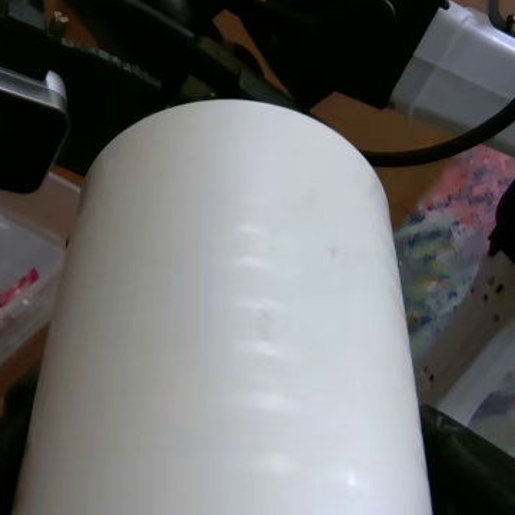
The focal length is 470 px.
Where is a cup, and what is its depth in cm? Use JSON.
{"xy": [232, 286], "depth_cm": 7.0}
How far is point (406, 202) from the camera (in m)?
0.947
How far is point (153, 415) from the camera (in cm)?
6.0
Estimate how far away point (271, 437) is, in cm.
5.9
